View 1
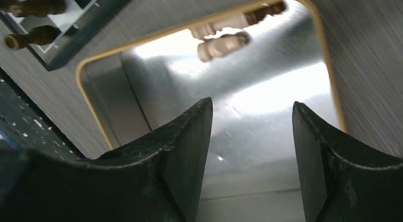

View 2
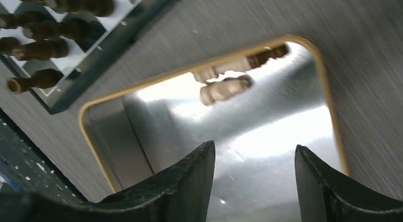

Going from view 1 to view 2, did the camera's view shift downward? No
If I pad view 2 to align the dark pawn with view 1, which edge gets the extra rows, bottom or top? Bottom
